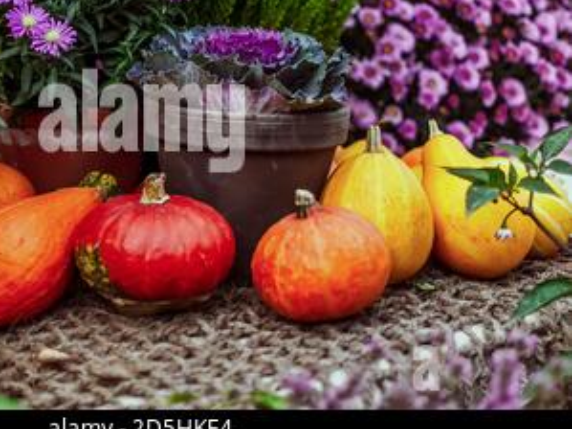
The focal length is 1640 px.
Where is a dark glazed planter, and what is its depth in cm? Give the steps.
Position in the image: (261, 171)
Edge pixels: (169, 190), (347, 135)
Size in pixels = sqrt((347 - 169)**2 + (190 - 135)**2) = 186 px
Physical size ~ 16.5 cm
Distance = focal length * physical size / size in pixels = 1640 * 16.5 / 186 = 145.5 cm
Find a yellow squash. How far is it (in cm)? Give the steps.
Position in the image: (387, 203)
Edge pixels: (356, 156), (423, 263)
Size in pixels = sqrt((423 - 356)**2 + (263 - 156)**2) = 126 px
Physical size ~ 11.2 cm
Distance = focal length * physical size / size in pixels = 1640 * 11.2 / 126 = 145.8 cm
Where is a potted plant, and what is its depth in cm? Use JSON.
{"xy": [67, 35], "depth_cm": 150.9}
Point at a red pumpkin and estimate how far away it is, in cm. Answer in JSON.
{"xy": [20, 255], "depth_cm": 139.1}
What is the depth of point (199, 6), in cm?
171.9
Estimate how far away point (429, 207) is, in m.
1.475
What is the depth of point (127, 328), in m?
1.393
